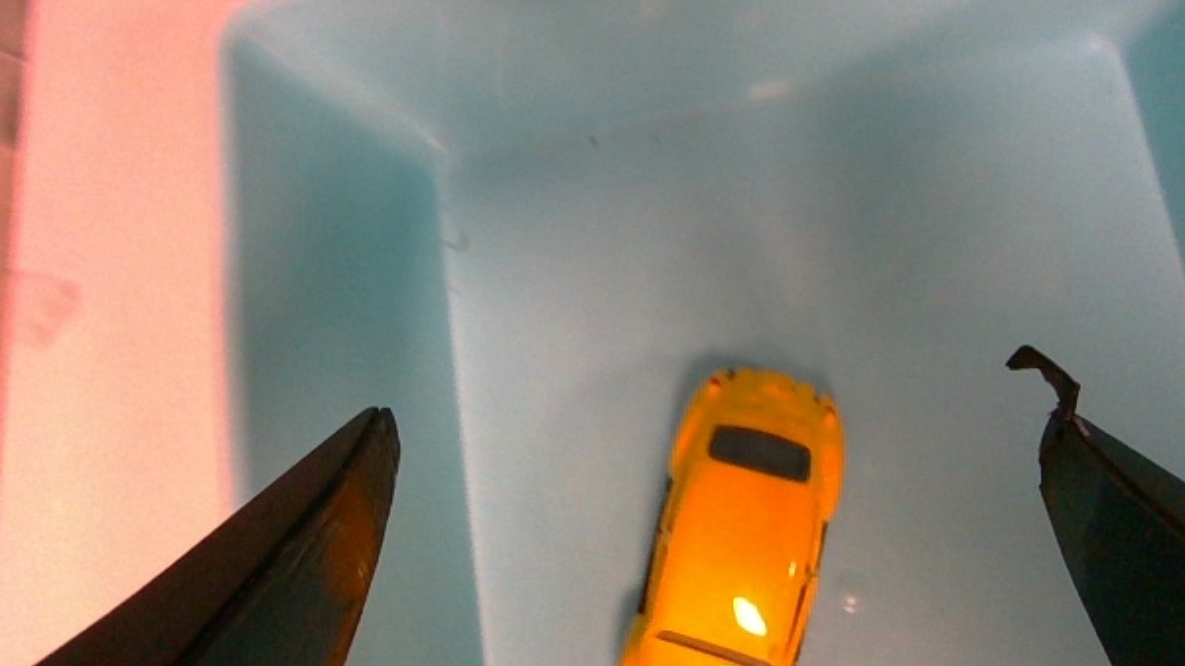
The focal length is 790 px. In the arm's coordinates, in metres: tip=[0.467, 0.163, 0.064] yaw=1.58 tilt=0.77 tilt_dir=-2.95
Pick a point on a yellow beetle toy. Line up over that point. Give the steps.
Yellow beetle toy: at (734, 542)
Spot straight below the gripper: (727, 424)
Gap right in the picture ~ 0.002 m
Gap up in the picture ~ -0.028 m
Picture right, in the arm's axes = (cos(yaw), sin(yaw)) = (cos(1.58), sin(1.58)) = (-0.009, 1.000)
Picture up, in the arm's axes = (-sin(yaw), cos(yaw)) = (-1.000, -0.009)
Move = gap right * picture right + gap up * picture up = 0.002 * (-0.009, 1.000) + (-0.028) * (-1.000, -0.009) = (0.028, 0.002) m
New position = tip + move = (0.467, 0.163) + (0.028, 0.002) = (0.495, 0.165) m
Length of the move = sqrt(0.028**2 + 0.002**2) = 0.028 m
Already lined up (within 0.02 m)? 0.028 >= 0.02, so no
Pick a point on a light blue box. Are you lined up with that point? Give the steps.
Light blue box: at (789, 99)
Spot straight below the gripper: (727, 424)
Gap right in the picture ~ 0.020 m
Gap up in the picture ~ 0.102 m
Picture right, in the arm's axes = (cos(yaw), sin(yaw)) = (cos(1.58), sin(1.58)) = (-0.009, 1.000)
Picture up, in the arm's axes = (-sin(yaw), cos(yaw)) = (-1.000, -0.009)
Move = gap right * picture right + gap up * picture up = 0.020 * (-0.009, 1.000) + 0.102 * (-1.000, -0.009) = (-0.102, 0.019) m
New position = tip + move = (0.467, 0.163) + (-0.102, 0.019) = (0.365, 0.182) m
Length of the move = sqrt((-0.102)**2 + 0.019**2) = 0.104 m
Lined up (within 0.02 m)? 0.104 >= 0.02, so no
